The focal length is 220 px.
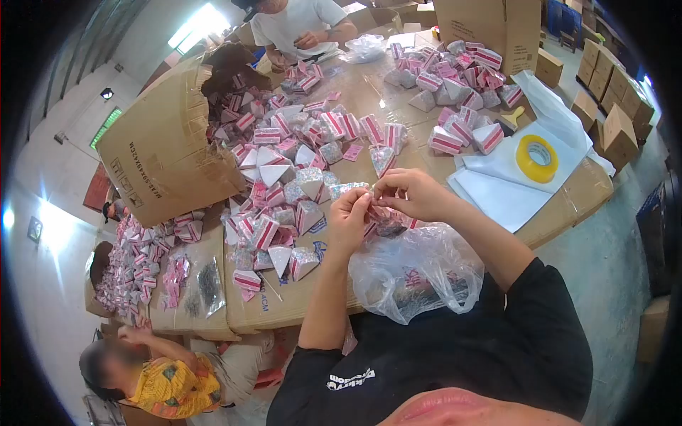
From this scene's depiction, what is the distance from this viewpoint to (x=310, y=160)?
23.74 inches

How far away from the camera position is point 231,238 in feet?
2.146

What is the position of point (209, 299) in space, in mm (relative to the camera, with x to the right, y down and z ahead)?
(-510, 276, 671)

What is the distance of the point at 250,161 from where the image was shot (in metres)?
0.594

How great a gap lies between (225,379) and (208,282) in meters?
0.458

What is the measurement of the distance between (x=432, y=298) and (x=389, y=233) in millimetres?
180

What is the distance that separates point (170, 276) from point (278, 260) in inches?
28.23

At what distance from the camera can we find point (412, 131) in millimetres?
611

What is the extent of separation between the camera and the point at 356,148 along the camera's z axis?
0.655 metres

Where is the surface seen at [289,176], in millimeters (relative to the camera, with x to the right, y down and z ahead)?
(-170, -148, 626)

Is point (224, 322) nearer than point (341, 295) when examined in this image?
No

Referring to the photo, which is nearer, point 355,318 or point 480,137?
point 480,137

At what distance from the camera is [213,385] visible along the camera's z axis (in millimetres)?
594

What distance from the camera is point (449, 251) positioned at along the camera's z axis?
0.369m

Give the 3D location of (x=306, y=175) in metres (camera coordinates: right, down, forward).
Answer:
(-0.103, -0.132, 0.557)

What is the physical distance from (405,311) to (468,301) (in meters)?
0.137

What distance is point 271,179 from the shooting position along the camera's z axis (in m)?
0.573

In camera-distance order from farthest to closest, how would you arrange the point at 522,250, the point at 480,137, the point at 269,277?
the point at 269,277 > the point at 480,137 > the point at 522,250

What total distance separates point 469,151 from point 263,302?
744 mm

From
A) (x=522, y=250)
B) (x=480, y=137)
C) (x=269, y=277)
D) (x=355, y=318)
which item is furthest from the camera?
(x=355, y=318)

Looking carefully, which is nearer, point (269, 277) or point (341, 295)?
point (341, 295)

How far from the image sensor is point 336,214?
1.201ft

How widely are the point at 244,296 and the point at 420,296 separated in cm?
52.5
